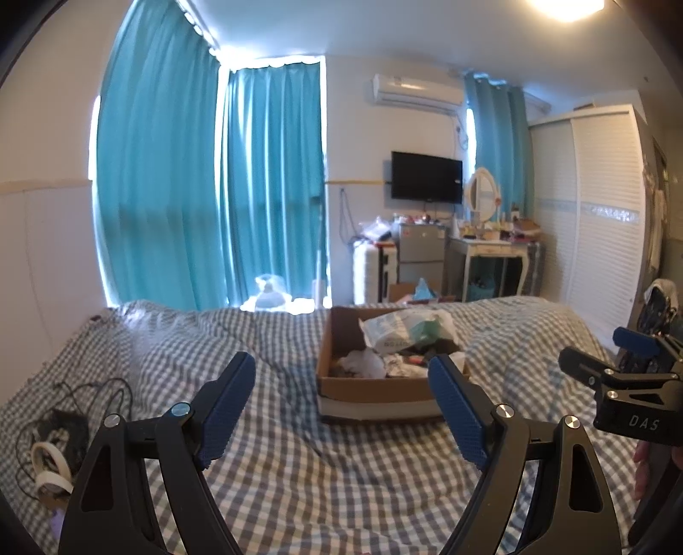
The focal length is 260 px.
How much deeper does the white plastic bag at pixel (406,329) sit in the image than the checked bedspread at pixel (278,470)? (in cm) Roughly 13.5 centimeters farther from the camera.
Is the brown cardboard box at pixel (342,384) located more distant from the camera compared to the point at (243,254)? No.
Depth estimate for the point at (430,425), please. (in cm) It's about 35.8 centimeters away.
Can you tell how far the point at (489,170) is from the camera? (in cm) That's 209.3 centimeters.
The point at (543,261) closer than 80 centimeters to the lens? No.
